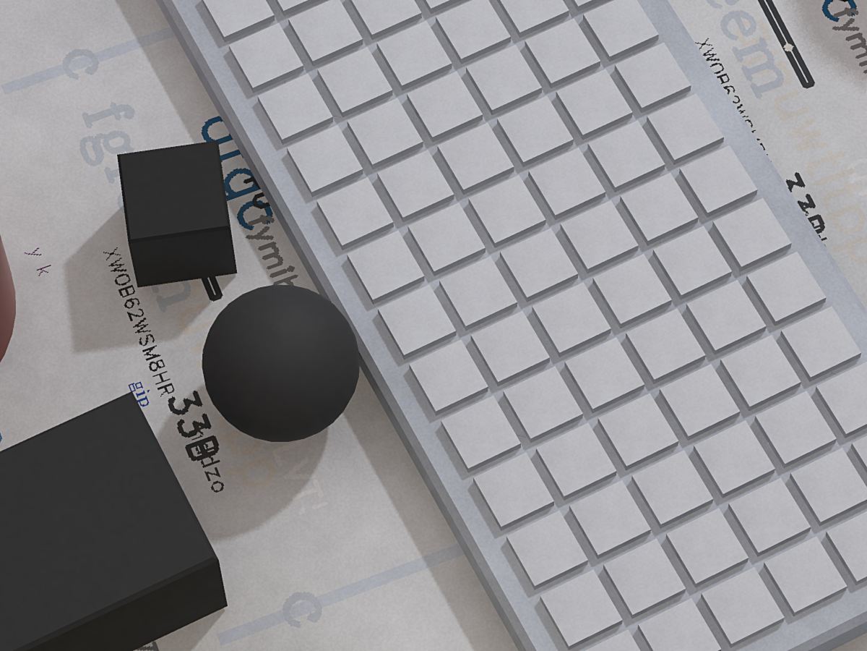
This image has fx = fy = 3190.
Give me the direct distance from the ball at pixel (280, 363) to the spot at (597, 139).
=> 12.1 centimeters.
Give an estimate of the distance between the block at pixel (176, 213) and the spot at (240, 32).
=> 6.9 centimeters.
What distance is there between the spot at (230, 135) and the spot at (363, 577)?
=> 14.3 centimeters.
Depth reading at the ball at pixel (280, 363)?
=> 84.5 centimeters.
